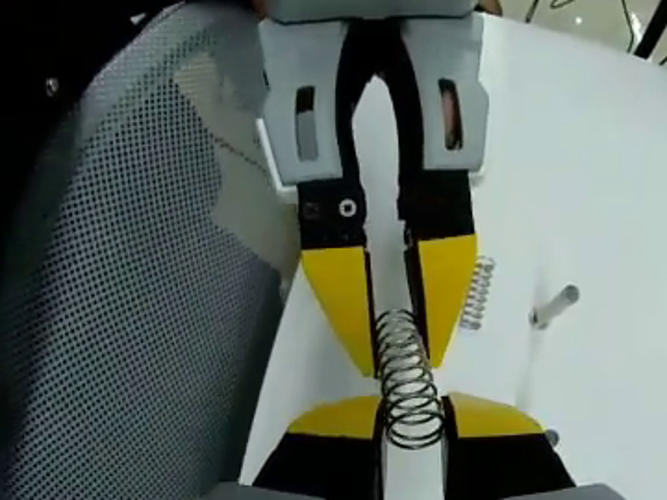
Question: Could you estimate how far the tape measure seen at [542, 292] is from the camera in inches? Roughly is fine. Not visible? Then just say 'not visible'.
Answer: not visible

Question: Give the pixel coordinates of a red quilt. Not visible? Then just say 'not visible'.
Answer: not visible

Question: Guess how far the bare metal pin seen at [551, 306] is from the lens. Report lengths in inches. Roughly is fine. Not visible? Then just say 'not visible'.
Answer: 9

